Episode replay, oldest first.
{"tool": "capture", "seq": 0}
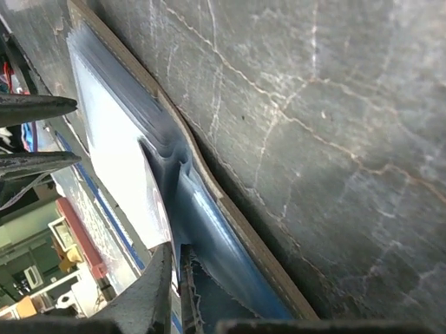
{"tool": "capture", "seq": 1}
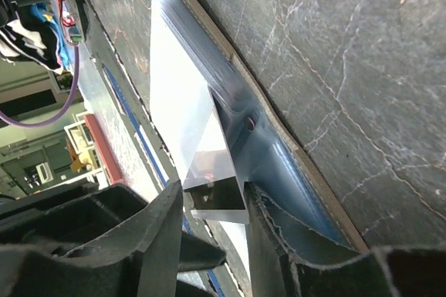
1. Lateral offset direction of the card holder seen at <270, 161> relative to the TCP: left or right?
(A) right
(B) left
A
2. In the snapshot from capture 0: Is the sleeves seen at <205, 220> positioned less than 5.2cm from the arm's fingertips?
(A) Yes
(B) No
A
